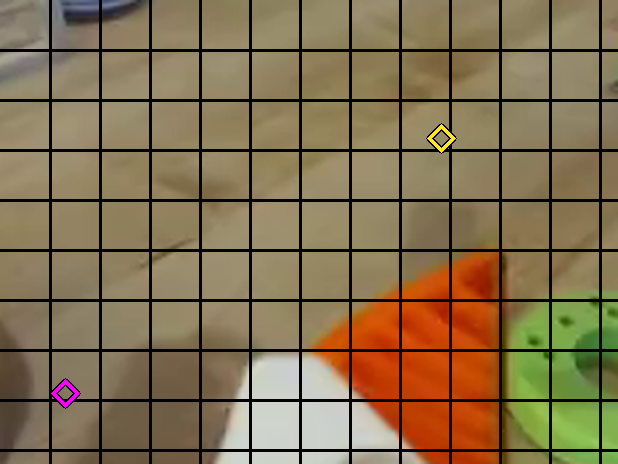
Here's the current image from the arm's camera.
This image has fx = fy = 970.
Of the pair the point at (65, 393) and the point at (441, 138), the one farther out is the point at (441, 138).
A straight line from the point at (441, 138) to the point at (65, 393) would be 0.238m long.
